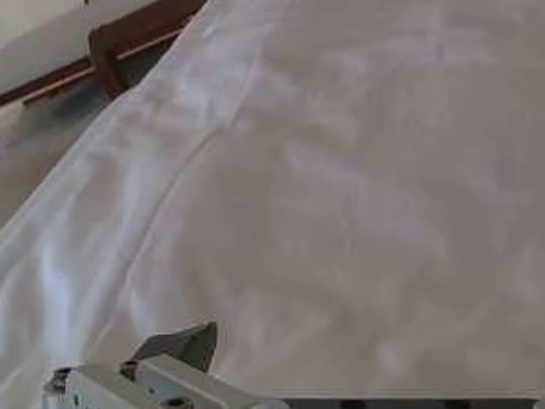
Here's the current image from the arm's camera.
Relative to the camera, the spot at [295, 277] sits at a depth of 0.443 m.
The picture puts the spot at [515, 179] at a depth of 0.409 m.
Out of the spot at [355, 6] and the spot at [362, 131], the one further from the camera is the spot at [355, 6].
A straight line from the spot at [416, 395] to the spot at [106, 288] would be 0.290 m long.
Along the camera's viewing axis, the spot at [416, 395] is 0.317 m out.
Relative to the camera, the spot at [106, 288] sits at a depth of 0.540 m.
